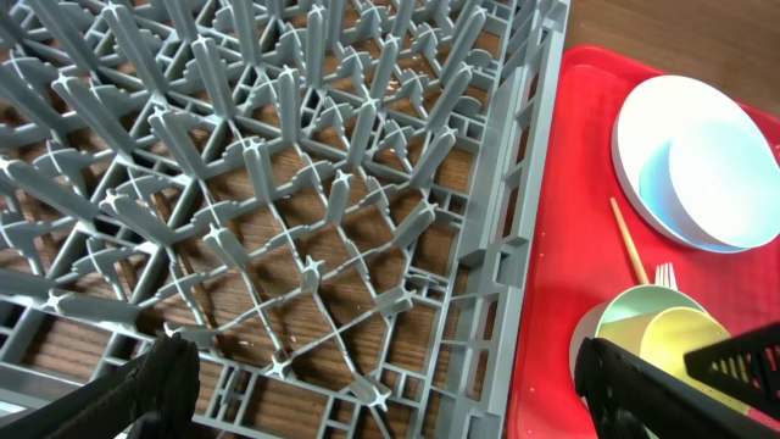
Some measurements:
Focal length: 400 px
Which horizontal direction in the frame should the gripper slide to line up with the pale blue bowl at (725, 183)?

right

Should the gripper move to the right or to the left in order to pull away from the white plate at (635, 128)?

left

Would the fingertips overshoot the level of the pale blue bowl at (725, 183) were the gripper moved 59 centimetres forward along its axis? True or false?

true

